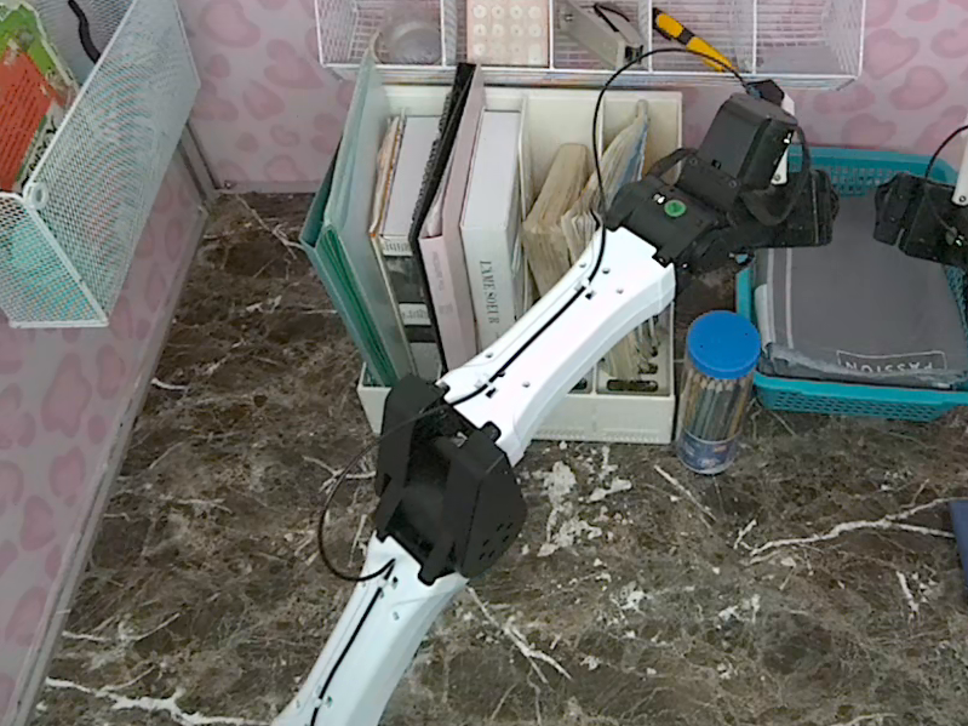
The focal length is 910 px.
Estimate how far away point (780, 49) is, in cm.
103.3
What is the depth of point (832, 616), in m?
0.864
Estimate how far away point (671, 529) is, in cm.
92.1
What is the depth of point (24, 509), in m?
0.896
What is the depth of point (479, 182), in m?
0.871
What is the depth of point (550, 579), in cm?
89.0
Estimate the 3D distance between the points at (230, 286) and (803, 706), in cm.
80.8
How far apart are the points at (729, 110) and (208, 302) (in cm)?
74.5
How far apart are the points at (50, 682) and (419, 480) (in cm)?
50.6
